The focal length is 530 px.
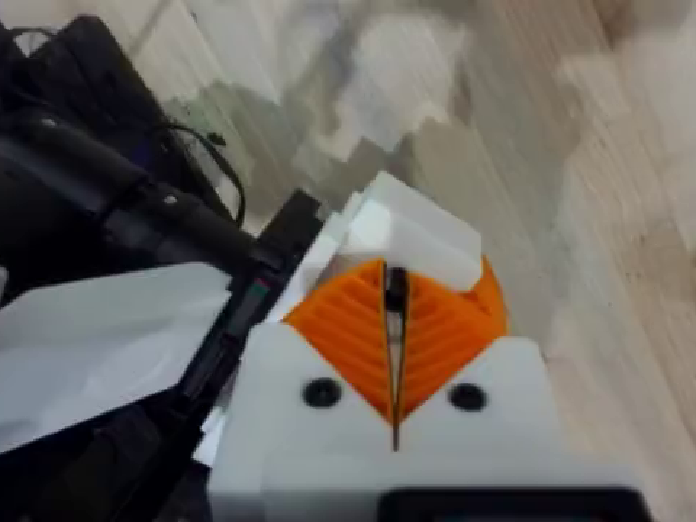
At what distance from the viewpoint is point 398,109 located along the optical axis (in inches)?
14.04

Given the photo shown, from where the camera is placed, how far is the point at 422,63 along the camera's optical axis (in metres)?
0.341

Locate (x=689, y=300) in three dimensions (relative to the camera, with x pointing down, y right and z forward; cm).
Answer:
(2.9, 24.5, 36.5)

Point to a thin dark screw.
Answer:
(393, 284)

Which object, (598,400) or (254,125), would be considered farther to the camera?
(598,400)

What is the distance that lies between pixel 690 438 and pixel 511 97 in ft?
1.015

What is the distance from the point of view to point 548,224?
36.5cm

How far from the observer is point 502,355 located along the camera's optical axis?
13.0cm

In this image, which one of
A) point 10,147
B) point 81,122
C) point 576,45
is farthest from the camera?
point 81,122

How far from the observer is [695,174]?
33.1cm

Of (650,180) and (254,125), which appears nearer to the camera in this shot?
(650,180)

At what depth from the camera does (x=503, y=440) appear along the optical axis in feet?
0.352

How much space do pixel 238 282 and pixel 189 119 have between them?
232 mm

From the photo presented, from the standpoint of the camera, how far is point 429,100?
1.147 ft

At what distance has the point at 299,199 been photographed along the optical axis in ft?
0.781

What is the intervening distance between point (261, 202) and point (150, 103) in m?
0.104

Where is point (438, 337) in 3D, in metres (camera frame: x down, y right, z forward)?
(0.020, 0.024, 0.140)

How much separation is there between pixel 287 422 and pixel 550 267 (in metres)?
0.311
